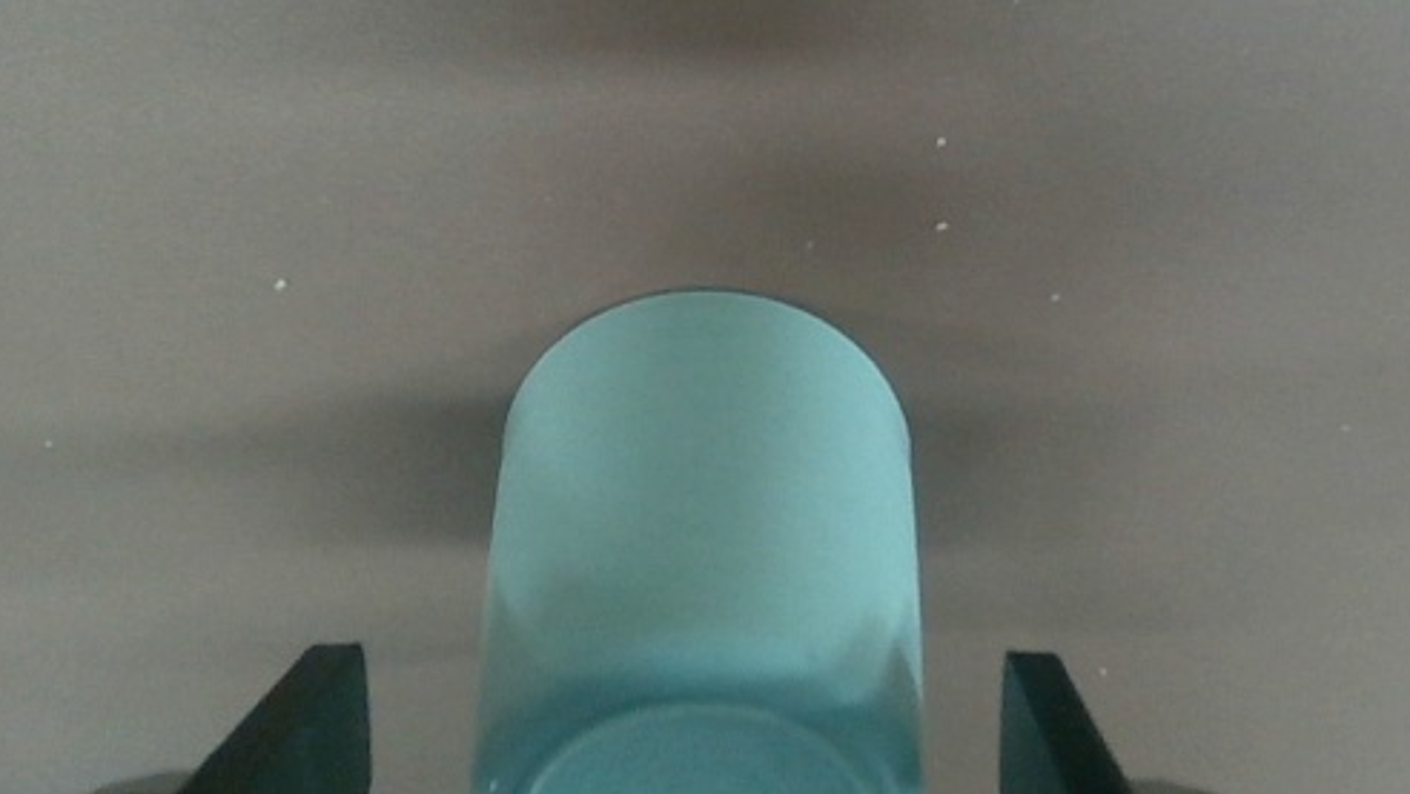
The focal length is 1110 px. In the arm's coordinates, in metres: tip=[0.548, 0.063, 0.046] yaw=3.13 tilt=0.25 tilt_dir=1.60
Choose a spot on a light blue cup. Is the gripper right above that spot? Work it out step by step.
Light blue cup: at (694, 786)
Going straight down, the gripper lands at: (696, 680)
Offset right in the image ~ 0.002 m
Offset up in the image ~ 0.012 m (measured in the arm's xy plane; from this camera angle, the point appears below the landing spot)
Image right, in the arm's axes = (cos(yaw), sin(yaw)) = (cos(3.13), sin(3.13)) = (-1.000, 0.012)
Image up, in the arm's axes = (-sin(yaw), cos(yaw)) = (-0.012, -1.000)
Move = offset right * image right + offset up * image up = 0.002 * (-1.000, 0.012) + 0.012 * (-0.012, -1.000) = (-0.002, -0.012) m
New position = tip + move = (0.548, 0.063) + (-0.002, -0.012) = (0.546, 0.051) m
Length of the move = sqrt((-0.002)**2 + (-0.012)**2) = 0.012 m
Lined up (within 0.02 m)? 0.012 < 0.02, so yes
